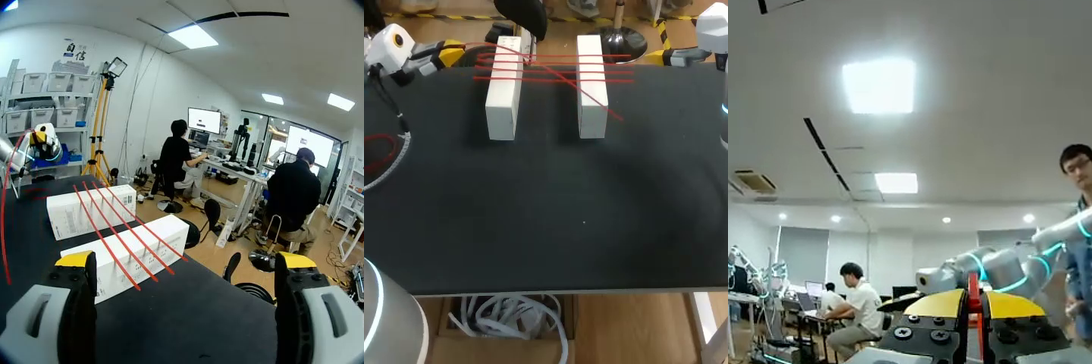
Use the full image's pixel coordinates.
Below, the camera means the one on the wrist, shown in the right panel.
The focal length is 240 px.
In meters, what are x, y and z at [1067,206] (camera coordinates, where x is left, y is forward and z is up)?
(-3.169, 4.048, -0.494)

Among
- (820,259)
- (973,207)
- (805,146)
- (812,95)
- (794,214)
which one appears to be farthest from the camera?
(820,259)

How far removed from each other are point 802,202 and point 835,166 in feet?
5.10

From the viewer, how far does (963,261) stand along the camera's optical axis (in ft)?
2.03

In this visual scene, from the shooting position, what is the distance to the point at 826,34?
1484 mm

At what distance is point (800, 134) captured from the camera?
2569mm

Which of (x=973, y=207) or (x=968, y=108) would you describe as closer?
(x=968, y=108)

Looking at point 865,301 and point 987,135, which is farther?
point 987,135

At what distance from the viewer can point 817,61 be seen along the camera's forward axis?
67.14 inches

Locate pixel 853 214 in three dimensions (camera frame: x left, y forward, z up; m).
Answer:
(1.136, 4.579, -0.606)

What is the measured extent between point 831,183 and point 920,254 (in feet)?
8.30

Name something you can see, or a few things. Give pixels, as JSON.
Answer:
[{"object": "red tape", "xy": [977, 309]}]

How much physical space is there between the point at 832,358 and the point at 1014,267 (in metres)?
3.25

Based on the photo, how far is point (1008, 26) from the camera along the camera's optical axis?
1.31 meters

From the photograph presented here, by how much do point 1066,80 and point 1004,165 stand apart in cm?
156.4

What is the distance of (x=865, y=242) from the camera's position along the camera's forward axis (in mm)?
5389

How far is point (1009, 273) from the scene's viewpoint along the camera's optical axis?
53.7cm

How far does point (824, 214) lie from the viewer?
15.257ft
